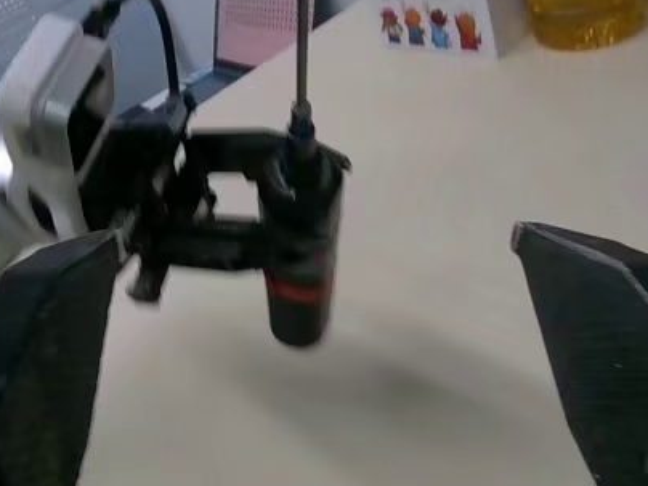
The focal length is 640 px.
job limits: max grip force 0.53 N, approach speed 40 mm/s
what depth is the surface at 406,0 at
In centimetres, please. Number only.
64.8

Checking: how far is the surface at 29,299 from my camera right now, in centimetres? Number only.
7.0

How far apart are the spot at 300,244 and the surface at 547,328 in real space, point to point, in centimetres? Number only.
15.1

Looking at this photo, what's the depth of the spot at 300,244, in centimetres? Number only.
24.5

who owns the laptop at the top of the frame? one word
Unknown

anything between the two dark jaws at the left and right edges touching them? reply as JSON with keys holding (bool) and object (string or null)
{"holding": false, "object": null}

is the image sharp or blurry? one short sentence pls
The image is somewhat blurry.

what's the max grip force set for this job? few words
0.53 N

